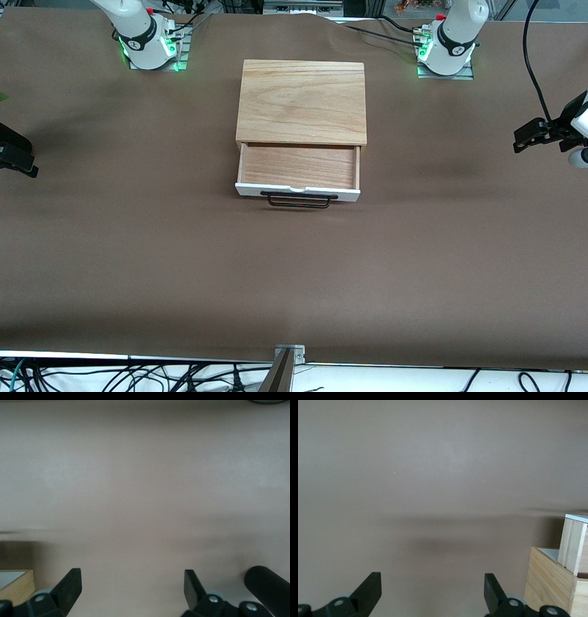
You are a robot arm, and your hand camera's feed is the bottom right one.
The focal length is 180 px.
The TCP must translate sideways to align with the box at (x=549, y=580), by 29 cm to the right.
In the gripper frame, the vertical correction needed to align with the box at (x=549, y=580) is 15 cm down.
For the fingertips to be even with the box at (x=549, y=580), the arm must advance 29 cm.
